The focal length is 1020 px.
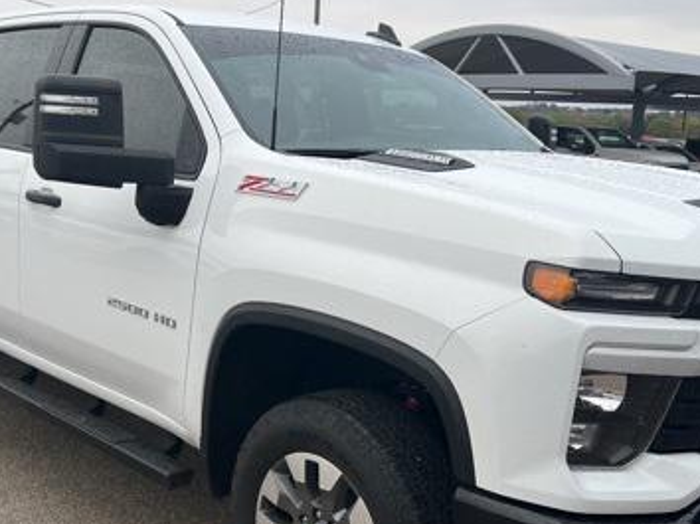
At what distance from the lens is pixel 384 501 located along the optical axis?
8.40 ft

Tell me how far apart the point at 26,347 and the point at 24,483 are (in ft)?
2.06

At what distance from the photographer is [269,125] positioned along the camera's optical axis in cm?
334

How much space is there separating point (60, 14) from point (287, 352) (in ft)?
6.54

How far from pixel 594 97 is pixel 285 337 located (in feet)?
98.4

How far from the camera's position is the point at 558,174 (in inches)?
118

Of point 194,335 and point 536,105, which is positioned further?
point 536,105

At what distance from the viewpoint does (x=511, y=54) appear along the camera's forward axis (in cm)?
2416

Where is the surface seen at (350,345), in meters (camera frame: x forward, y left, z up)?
(2.68, 0.00, -0.22)

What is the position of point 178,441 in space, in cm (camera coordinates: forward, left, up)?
(361, 61, -65)

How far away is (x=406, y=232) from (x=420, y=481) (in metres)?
0.64

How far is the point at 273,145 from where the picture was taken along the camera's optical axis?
319 cm

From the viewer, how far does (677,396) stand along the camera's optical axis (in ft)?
7.64

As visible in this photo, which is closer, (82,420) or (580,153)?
(82,420)

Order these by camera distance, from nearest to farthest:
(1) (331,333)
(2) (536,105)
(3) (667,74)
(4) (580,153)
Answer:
(1) (331,333), (4) (580,153), (3) (667,74), (2) (536,105)

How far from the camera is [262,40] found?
12.5 feet

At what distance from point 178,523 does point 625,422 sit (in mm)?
2254

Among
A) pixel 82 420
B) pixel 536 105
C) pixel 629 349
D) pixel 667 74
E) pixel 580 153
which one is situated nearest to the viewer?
pixel 629 349

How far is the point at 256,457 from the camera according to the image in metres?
2.98

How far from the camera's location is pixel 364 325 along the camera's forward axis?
104 inches

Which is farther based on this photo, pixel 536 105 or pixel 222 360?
pixel 536 105

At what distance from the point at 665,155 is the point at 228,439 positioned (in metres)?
19.2

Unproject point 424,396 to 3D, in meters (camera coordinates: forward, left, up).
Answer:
(2.85, -0.21, -0.38)
